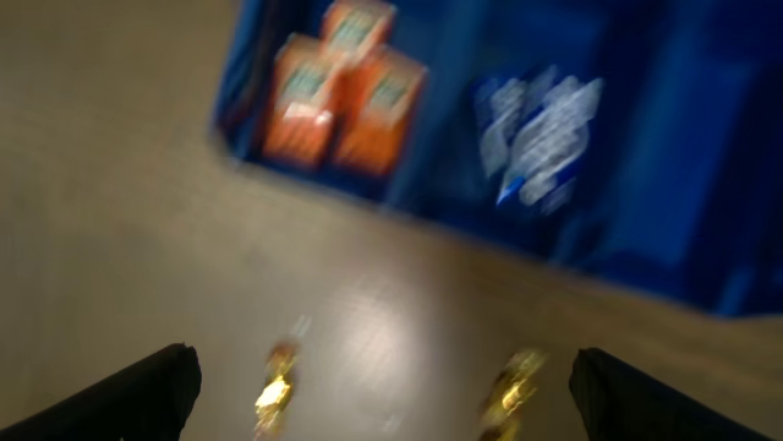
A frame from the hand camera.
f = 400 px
| fingertip approach offset of the orange candies near [337, 91] | 16.4 cm |
| camera depth of the blue-wrapped candy near [538, 123] | 21.9 cm |
| the orange candies near [337, 91] lateral displacement from the gripper axis | 3.3 cm left |
| vertical error from the tool axis to the orange candies near [337, 91], wrist view | 3.2 cm up |
| left/right shift for the blue-wrapped candy near [538, 123] | 7.9 cm right |
